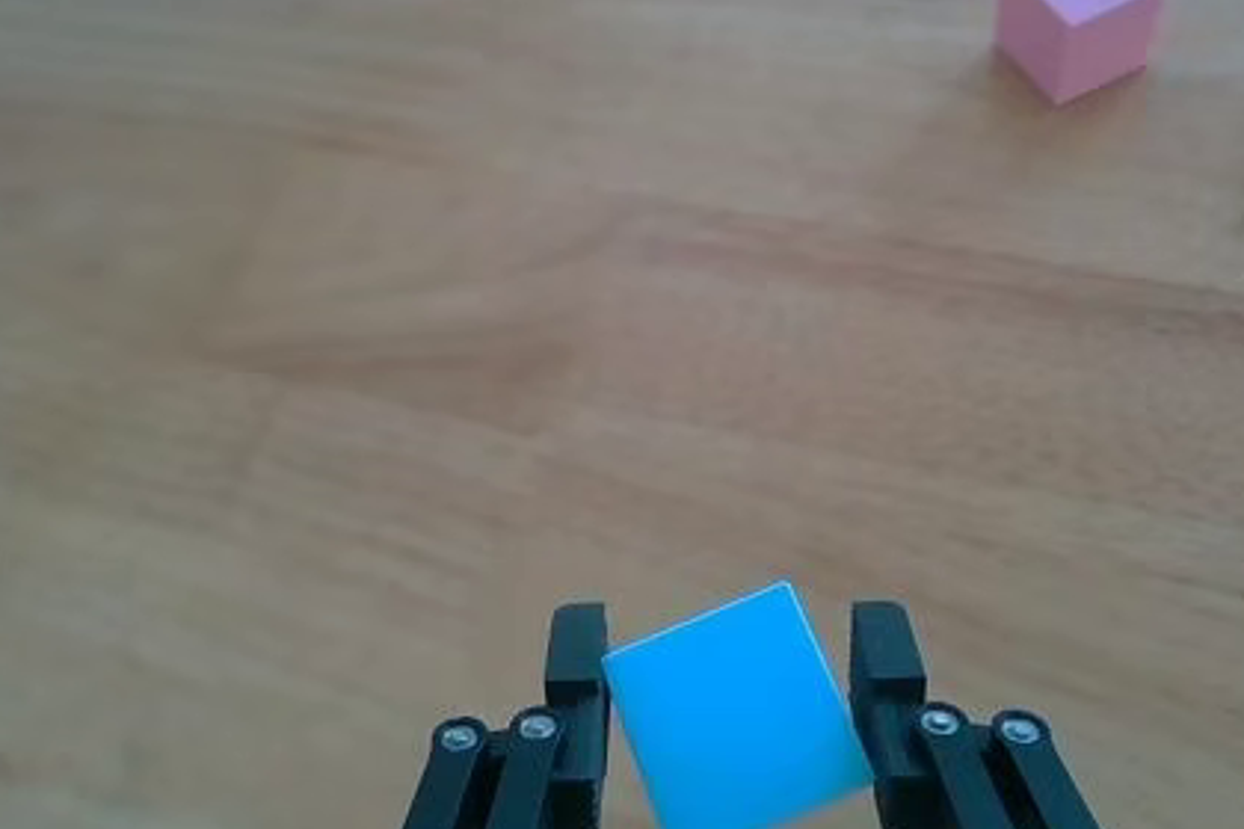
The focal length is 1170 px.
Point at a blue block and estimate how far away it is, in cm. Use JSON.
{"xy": [736, 712], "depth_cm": 15.9}
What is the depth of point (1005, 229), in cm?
29.3
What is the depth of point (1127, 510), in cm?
25.0
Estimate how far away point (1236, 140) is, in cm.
29.6
